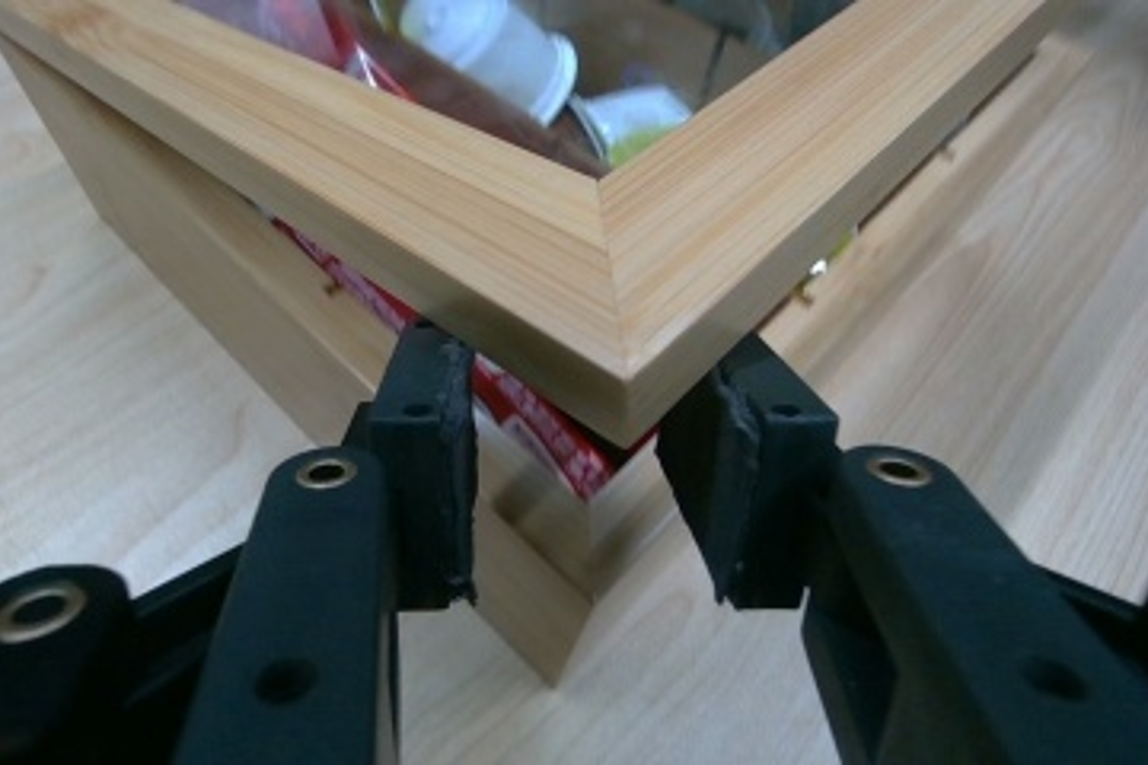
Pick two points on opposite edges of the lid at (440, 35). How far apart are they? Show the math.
Physical size ≈ 2.8 cm
Edges: (403, 35), (499, 35)
Apparent size = 499 − 403 = 96 px
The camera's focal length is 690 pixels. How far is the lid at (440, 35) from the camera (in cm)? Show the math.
Depth = focal length × physical size / apparent size = 690 × 2.8 / 96 = 20.1 cm
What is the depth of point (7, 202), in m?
0.253
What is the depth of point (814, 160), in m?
0.099
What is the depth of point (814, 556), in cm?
7.9
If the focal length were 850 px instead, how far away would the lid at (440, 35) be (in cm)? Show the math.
Depth = focal length × physical size / apparent size = 850 × 2.8 / 96 = 24.8 cm
